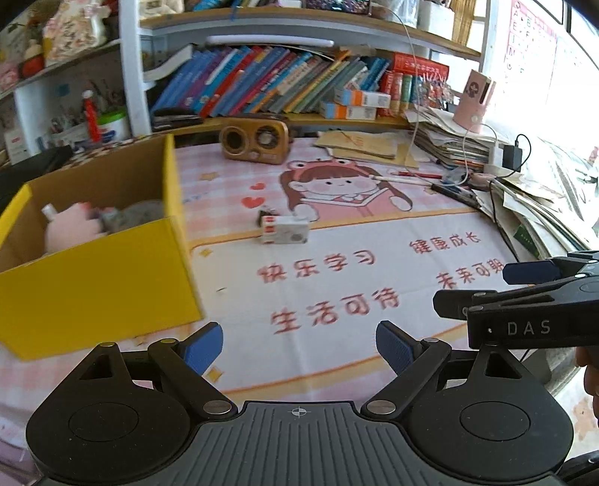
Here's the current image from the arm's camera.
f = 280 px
**Question:** I want to know how far point [409, 308] is from the yellow box at [94, 269]. (in cm)
**Answer:** 29.1 centimetres

**Question:** Tell me which of the yellow box at [94, 269] and point [409, 308] sits nearer to the lens.
**Answer:** The yellow box at [94, 269]

**Question:** Estimate the distance that separates point [464, 362] and point [224, 167]. (in cm)
**Answer:** 50.7 centimetres

**Question:** What's the distance from my viewpoint to point [535, 324]? (in cm)
**Answer:** 7.9 centimetres

**Question:** checking depth order, point [423, 375] or point [208, 135] nearer the camera?
**Answer:** Point [423, 375]

**Question:** How far from the camera would you say point [464, 362] is? (in cm)
**Answer:** 8.0 centimetres

